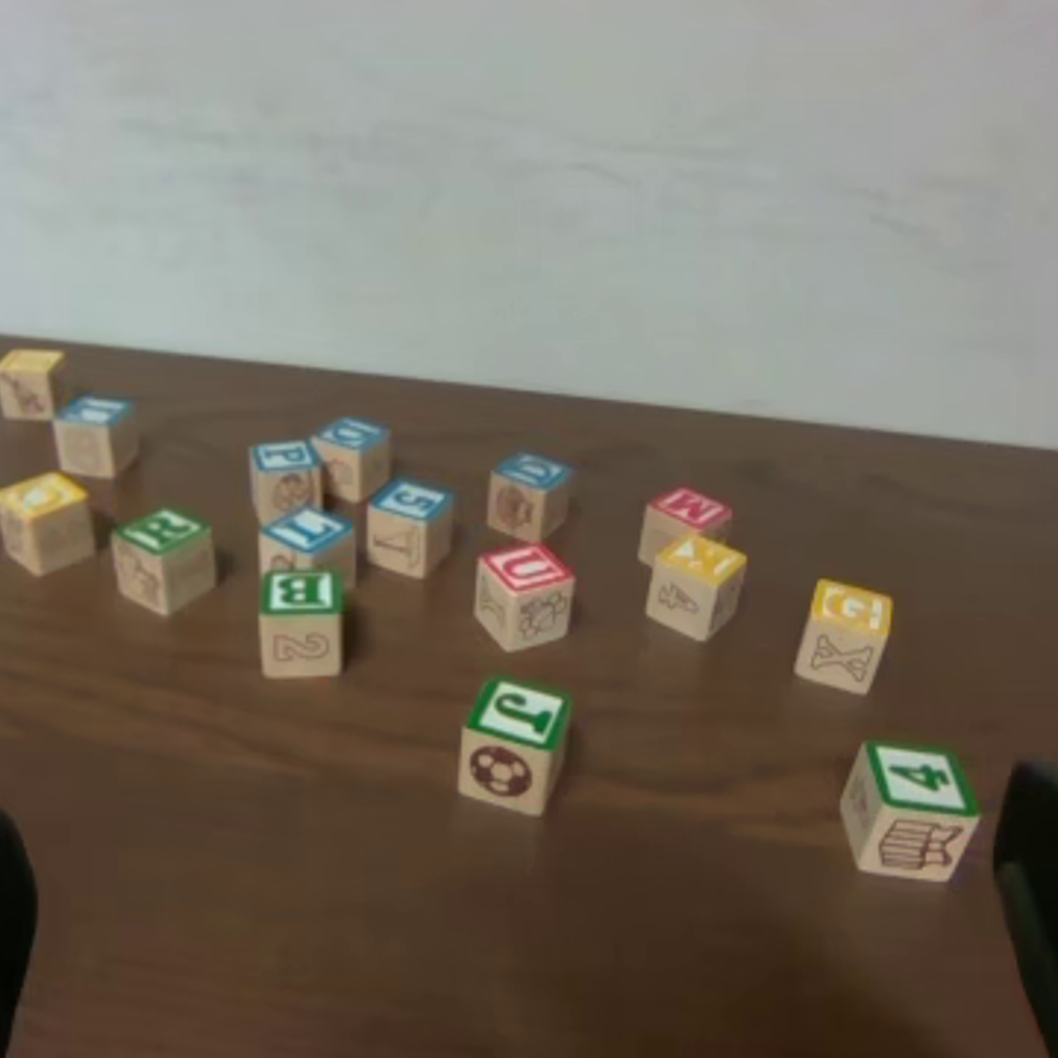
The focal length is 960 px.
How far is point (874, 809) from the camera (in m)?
0.302
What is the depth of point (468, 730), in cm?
31.1
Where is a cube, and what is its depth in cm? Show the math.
Position in the image: (515, 730)
Endpoints: (498, 803), (528, 686)
Span in the image = √((528 − 498)² + (803 − 686)²) = 121 px
Actual span ≈ 4.0 cm
Depth = focal length × actual span ÷ span in the image = 960 × 4.0 ÷ 121 = 31.7 cm
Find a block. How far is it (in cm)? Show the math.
Position in the image: (909, 803)
Endpoints: (900, 877), (917, 749)
Span in the image = √((917 − 900)² + (877 − 749)²) = 129 px
Actual span ≈ 4.1 cm
Depth = focal length × actual span ÷ span in the image = 960 × 4.1 ÷ 129 = 30.5 cm
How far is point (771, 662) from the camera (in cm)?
39.9
